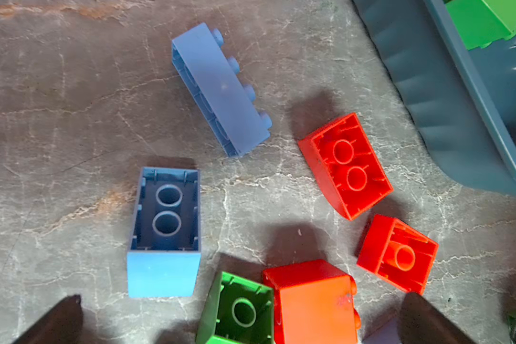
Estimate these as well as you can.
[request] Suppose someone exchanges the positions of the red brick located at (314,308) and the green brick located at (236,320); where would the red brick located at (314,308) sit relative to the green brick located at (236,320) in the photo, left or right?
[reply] left
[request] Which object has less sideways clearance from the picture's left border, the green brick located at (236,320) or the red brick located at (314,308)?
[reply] the green brick
